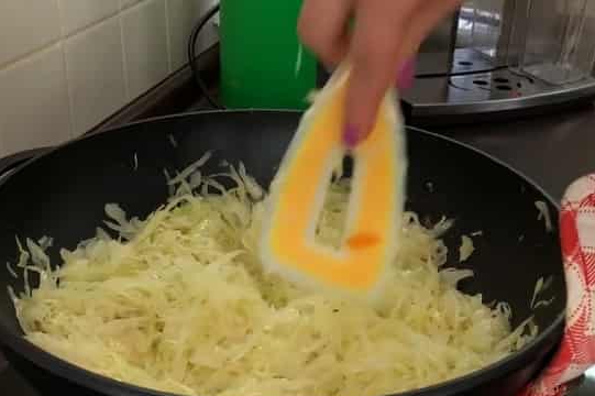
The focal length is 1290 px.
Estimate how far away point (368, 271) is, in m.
0.60
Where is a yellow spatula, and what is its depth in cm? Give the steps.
Location: (362, 206)
Edge pixels: (322, 287), (349, 67)
Size in the image = √((349 - 322)² + (287 - 67)²) = 222 px
True size ≈ 10.0 cm
Depth = focal length · true size / size in the image = 1290 · 10.0 / 222 = 58.1 cm
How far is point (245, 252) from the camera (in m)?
0.70
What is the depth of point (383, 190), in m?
0.57
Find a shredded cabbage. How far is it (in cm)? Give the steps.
Location: (243, 312)
Edge pixels: (10, 290), (533, 334)
Size in the image = √((533 - 10)² + (334 - 290)²) = 525 px
True size ≈ 26.3 cm
Depth = focal length · true size / size in the image = 1290 · 26.3 / 525 = 64.6 cm
